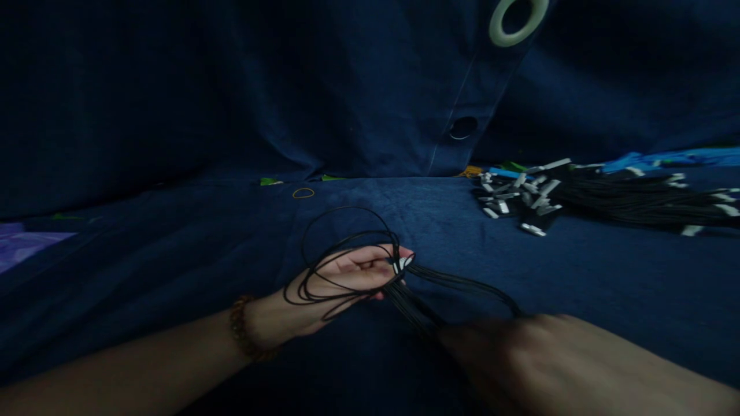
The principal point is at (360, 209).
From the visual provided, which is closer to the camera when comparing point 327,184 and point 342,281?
point 342,281

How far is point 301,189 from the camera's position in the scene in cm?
39.1

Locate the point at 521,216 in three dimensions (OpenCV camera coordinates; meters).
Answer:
(0.261, 0.015, 0.298)

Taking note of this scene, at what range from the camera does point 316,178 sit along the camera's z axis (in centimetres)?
42.4

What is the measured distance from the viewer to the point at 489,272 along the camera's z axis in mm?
220

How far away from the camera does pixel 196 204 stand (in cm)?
35.8

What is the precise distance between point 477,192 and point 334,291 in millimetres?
382

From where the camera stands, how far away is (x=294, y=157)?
0.389m

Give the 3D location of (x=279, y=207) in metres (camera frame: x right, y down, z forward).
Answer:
(-0.153, -0.007, 0.346)

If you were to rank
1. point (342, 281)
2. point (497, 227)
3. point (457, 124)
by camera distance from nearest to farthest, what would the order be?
point (342, 281) → point (497, 227) → point (457, 124)

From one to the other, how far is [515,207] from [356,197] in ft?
0.893

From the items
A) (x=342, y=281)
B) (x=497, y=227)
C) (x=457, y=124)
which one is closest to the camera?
(x=342, y=281)

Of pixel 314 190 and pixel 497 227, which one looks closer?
pixel 497 227

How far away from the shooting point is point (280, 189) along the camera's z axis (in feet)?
1.318

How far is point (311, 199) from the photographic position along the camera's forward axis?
1.204 ft

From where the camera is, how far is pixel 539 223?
0.926ft

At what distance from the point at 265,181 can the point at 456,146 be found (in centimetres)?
42.2

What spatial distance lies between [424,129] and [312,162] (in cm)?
24.5

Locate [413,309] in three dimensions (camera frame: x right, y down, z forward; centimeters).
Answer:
(4.4, 10.9, 15.1)

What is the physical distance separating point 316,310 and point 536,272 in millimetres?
254

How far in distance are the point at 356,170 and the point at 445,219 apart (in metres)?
0.230

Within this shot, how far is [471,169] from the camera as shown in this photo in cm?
46.9

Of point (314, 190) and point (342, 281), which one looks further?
point (314, 190)
